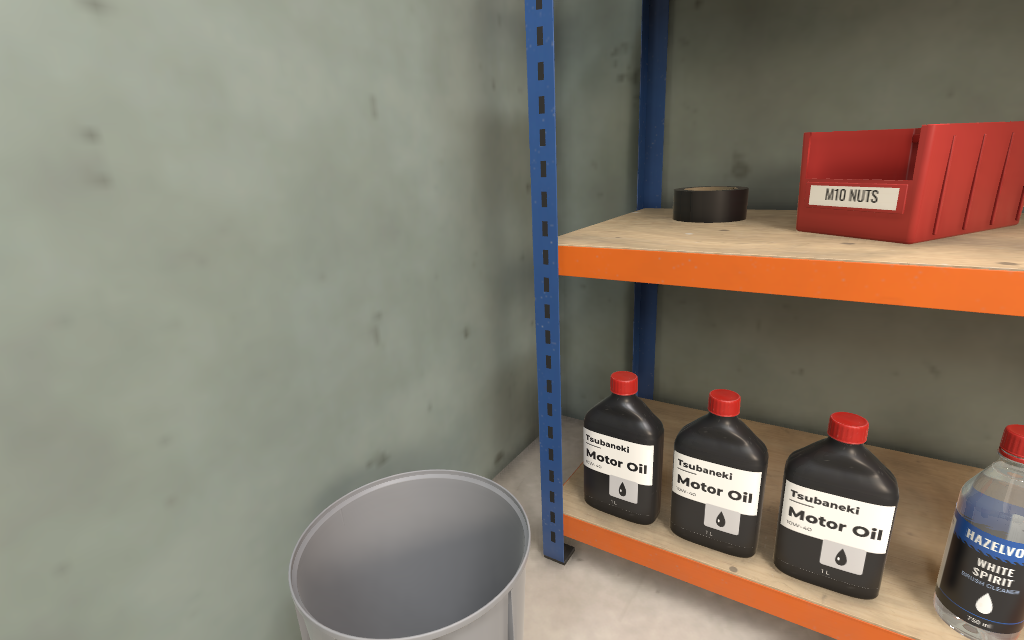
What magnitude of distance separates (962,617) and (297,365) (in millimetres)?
818

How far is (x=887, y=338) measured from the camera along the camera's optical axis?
898mm

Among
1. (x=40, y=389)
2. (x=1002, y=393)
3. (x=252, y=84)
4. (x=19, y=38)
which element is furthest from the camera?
(x=1002, y=393)

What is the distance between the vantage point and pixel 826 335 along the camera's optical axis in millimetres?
947

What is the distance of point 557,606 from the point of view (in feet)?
2.51

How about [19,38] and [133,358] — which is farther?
[133,358]

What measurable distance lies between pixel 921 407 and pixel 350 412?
0.96 meters

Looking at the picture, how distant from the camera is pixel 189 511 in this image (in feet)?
1.81

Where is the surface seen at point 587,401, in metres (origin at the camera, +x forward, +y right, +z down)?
(1.268, 0.185, 0.200)

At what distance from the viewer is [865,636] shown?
2.001 feet

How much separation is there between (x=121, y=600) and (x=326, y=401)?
28.1 centimetres

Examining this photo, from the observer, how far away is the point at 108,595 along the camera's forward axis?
495 mm

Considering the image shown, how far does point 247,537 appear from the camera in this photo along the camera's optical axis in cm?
61.3

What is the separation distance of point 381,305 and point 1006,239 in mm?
763

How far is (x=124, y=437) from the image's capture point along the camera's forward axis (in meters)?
0.49

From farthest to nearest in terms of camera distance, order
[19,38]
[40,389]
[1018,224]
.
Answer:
1. [1018,224]
2. [40,389]
3. [19,38]

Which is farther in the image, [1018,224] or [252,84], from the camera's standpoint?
[1018,224]

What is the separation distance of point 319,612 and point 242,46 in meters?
0.60

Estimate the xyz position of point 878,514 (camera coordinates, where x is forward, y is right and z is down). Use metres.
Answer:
(0.592, 0.420, 0.223)

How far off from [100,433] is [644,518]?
673mm

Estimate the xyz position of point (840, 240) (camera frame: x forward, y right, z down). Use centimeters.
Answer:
(61.5, 39.1, -9.5)

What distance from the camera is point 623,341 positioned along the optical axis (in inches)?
46.08

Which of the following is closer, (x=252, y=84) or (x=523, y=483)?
(x=252, y=84)
